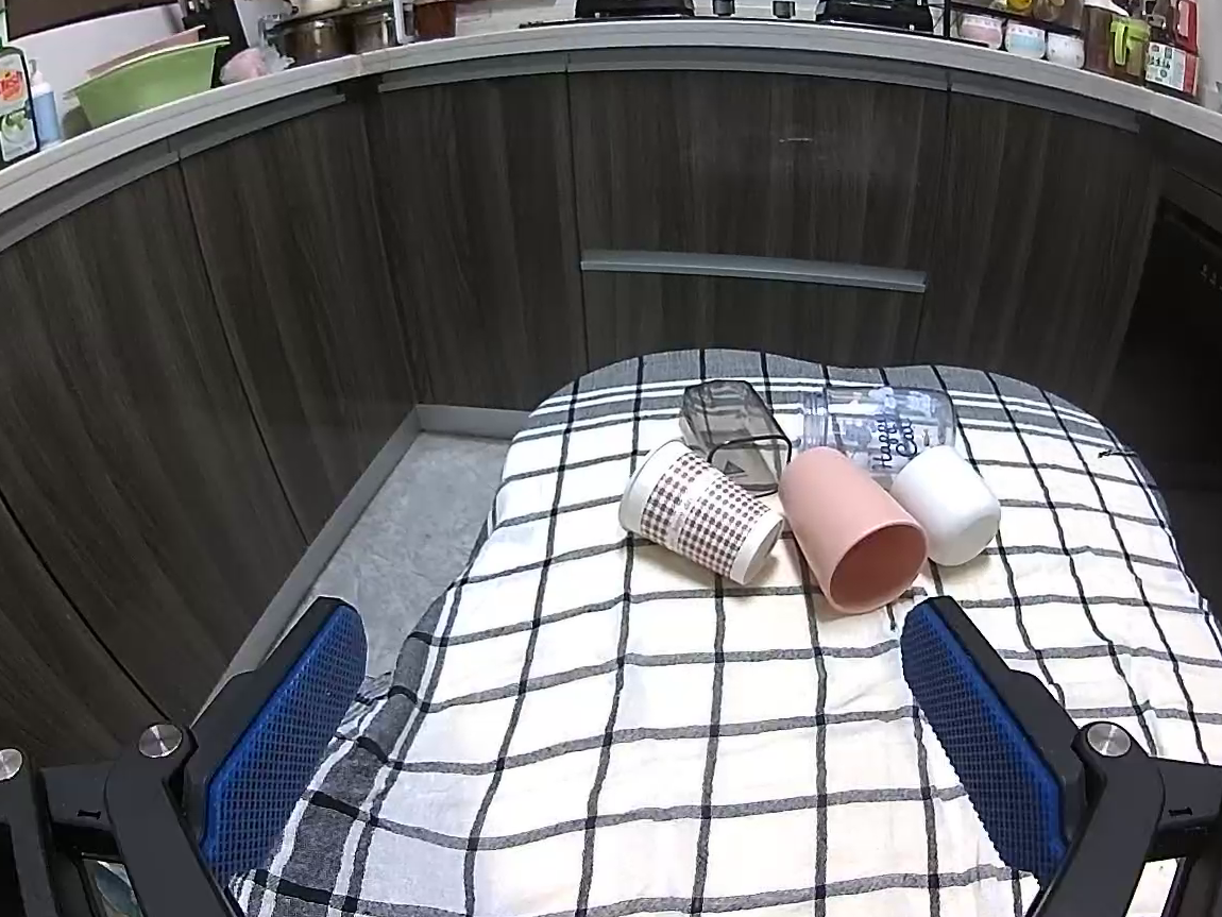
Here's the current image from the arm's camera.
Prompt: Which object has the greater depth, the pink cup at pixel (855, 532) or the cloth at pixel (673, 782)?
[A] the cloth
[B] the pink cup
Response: [B] the pink cup

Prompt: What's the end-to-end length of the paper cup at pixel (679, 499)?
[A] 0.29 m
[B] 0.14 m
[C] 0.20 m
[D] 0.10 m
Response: [D] 0.10 m

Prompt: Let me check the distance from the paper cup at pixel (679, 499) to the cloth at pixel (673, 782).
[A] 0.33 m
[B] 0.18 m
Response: [B] 0.18 m

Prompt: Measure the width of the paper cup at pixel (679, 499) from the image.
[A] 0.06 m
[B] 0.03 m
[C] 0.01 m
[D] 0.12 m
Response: [A] 0.06 m

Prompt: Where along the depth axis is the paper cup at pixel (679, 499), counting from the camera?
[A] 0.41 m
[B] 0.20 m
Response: [A] 0.41 m

